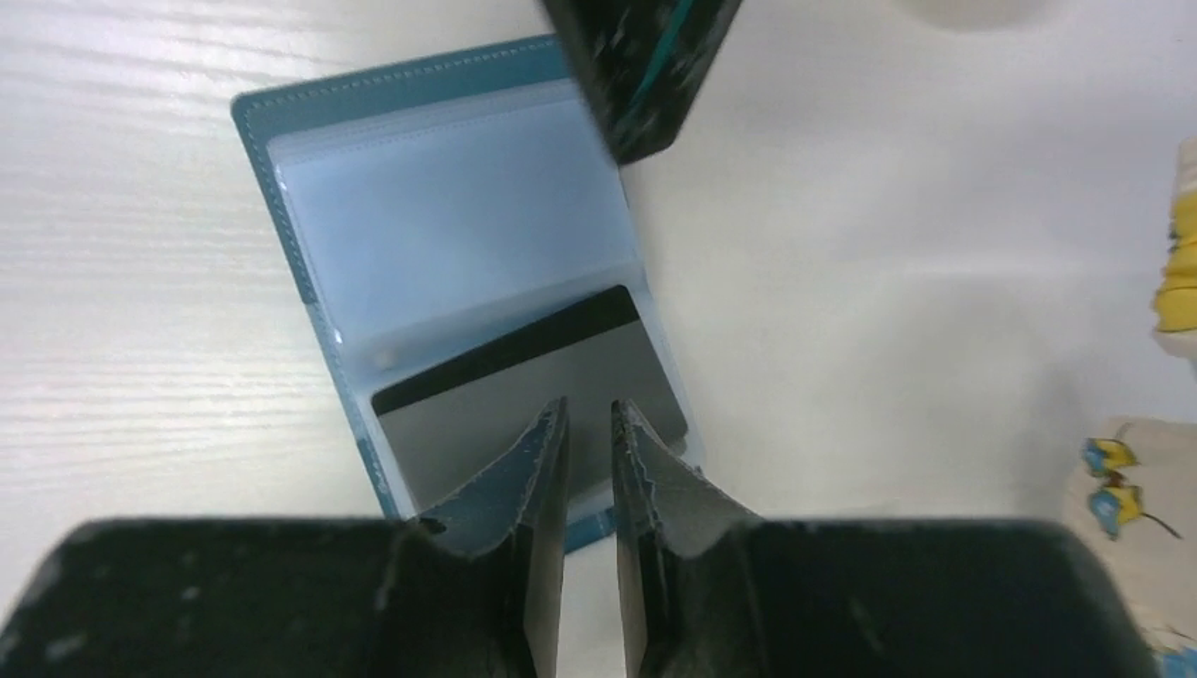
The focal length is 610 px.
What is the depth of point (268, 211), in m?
0.17
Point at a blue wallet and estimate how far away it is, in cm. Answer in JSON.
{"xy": [438, 170], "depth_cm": 17.4}
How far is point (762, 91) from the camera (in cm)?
21.7
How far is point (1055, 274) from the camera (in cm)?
27.2
